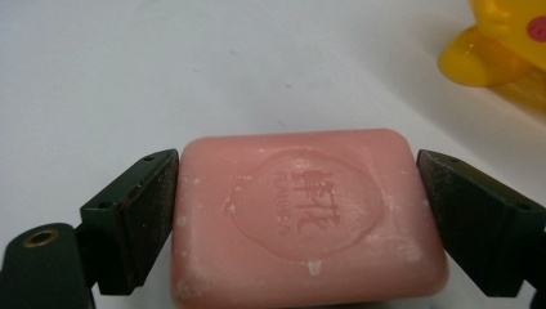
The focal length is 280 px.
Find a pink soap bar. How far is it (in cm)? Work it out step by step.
Position in the image: (304, 227)
Opposite edges: (173, 226), (430, 213)
Size in the image = √((430 − 173)² + (226 − 213)²) = 257 px
Real size ≈ 6.6 cm
Distance = focal length × real size ÷ size in the image = 280 × 6.6 ÷ 257 = 7.2 cm
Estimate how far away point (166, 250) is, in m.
0.088
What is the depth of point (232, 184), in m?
0.073
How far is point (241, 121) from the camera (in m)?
0.130
